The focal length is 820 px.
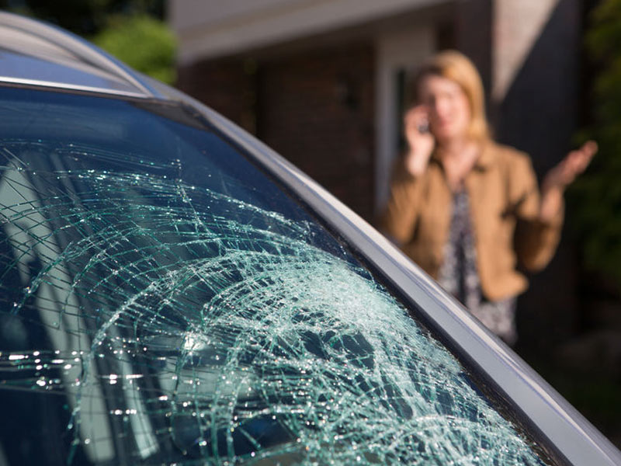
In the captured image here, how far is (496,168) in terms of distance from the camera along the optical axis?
3.12 metres

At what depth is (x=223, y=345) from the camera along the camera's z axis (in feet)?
3.46

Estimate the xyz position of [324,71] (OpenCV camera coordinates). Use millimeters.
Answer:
(162, -1831, 9320)

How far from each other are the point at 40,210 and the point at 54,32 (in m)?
0.65

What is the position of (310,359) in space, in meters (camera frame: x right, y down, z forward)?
(0.00, 0.17, 1.08)

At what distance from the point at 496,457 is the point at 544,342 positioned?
16.7ft

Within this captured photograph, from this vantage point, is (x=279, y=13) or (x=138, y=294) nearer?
(x=138, y=294)

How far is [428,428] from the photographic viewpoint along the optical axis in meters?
1.03

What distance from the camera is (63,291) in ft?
3.39

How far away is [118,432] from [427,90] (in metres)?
2.45

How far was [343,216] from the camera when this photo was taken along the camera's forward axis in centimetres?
133

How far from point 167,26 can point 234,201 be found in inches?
823

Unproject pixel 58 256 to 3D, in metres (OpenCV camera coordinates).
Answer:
(-0.33, 0.03, 1.08)

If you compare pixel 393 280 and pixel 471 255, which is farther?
pixel 471 255

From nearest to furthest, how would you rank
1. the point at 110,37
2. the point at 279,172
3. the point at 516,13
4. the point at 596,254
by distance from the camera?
1. the point at 279,172
2. the point at 596,254
3. the point at 516,13
4. the point at 110,37

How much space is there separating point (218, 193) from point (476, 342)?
0.45m

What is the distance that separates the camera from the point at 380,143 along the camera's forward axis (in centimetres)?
860

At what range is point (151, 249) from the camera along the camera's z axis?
45.1 inches

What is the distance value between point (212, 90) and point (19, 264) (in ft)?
29.4

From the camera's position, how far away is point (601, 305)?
6125 millimetres

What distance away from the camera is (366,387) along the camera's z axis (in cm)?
107

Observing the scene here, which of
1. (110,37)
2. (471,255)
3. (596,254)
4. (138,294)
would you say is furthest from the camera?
(110,37)
